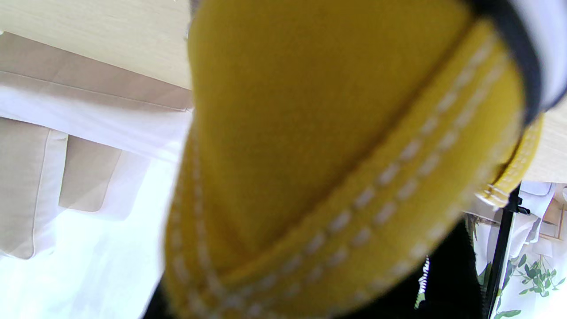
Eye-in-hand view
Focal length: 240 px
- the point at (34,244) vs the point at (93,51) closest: The point at (93,51)
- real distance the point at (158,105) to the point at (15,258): 38.5 centimeters
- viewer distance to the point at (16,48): 42.6 centimeters
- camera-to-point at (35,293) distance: 44.9 centimeters
